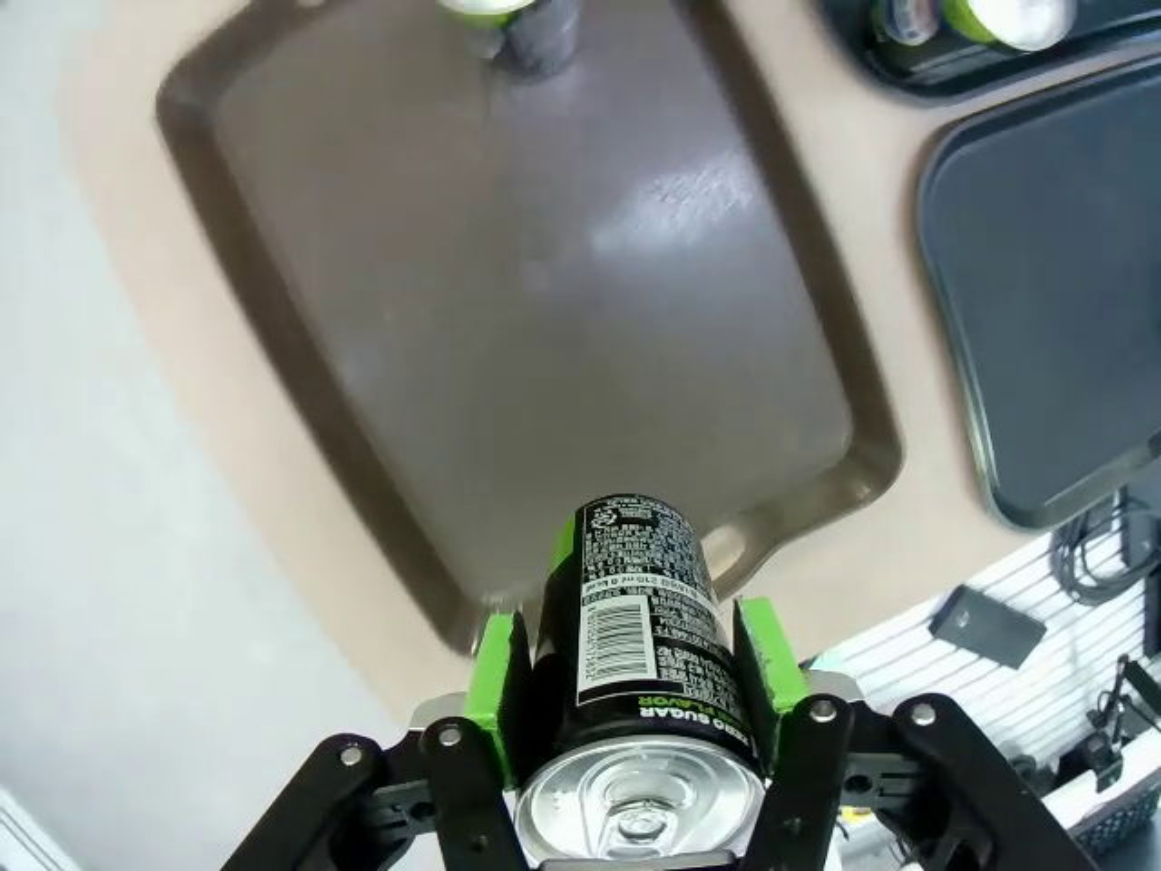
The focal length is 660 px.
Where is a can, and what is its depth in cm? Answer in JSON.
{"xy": [646, 775], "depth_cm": 10.4}
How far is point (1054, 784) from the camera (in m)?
0.644
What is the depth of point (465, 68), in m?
0.288
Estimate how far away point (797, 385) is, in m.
0.341
